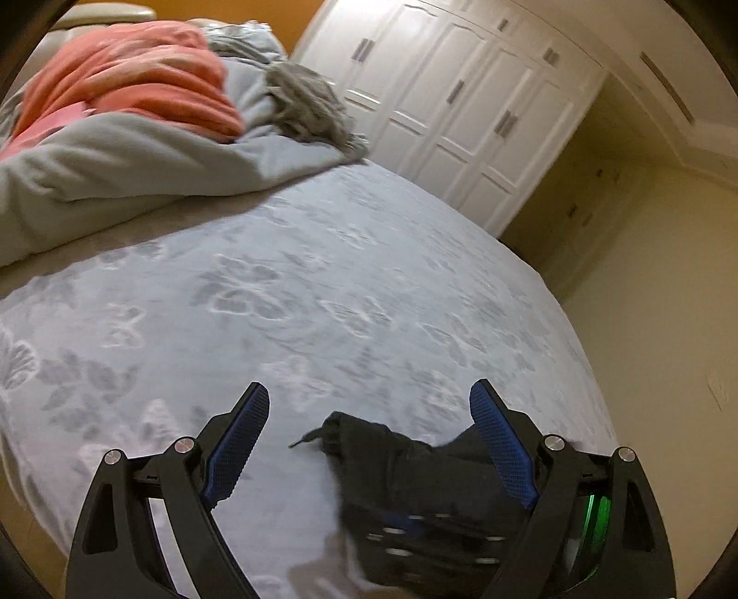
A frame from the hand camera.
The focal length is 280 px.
Camera distance of point [218, 112]? [centimeters] Digits only.
Answer: 45.6
Give a pixel on the pale grey butterfly-print cover, and its distance along the optical axis in centimeters. Don't guess: give 'none' if it isn't shown.
Answer: [323, 295], 44.7 cm
distance camera point [165, 413]
[centimeters] Digits only.
Answer: 20.4
Point to a grey garment, then give the depth in centimeters. Don't guess: give 'none' if it isn't shown.
Answer: [305, 106], 92.6 cm
